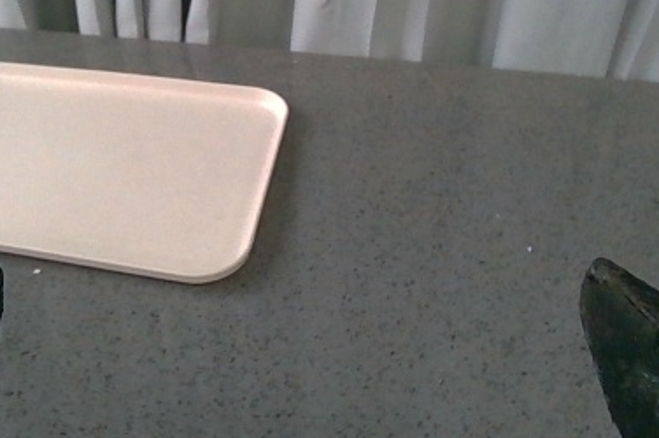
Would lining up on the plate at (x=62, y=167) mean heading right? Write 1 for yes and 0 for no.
0
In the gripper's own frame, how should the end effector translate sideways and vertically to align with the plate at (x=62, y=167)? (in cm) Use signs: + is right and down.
-13.9, 22.3
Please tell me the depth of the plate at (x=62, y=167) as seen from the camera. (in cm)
52.3
